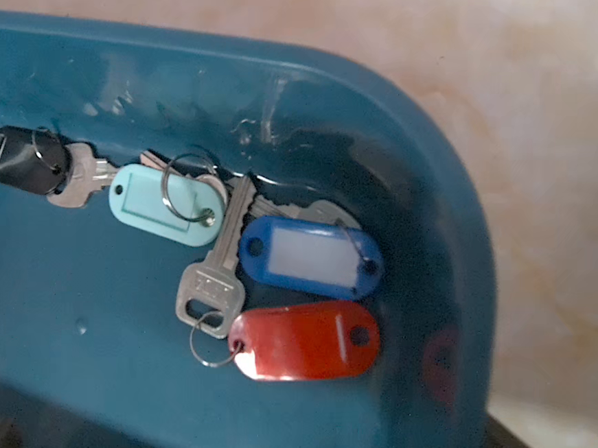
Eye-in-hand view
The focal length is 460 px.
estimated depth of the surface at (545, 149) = 6.7 inches
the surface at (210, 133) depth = 6.2 inches
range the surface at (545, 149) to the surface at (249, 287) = 4.4 inches
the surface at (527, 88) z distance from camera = 6.9 inches
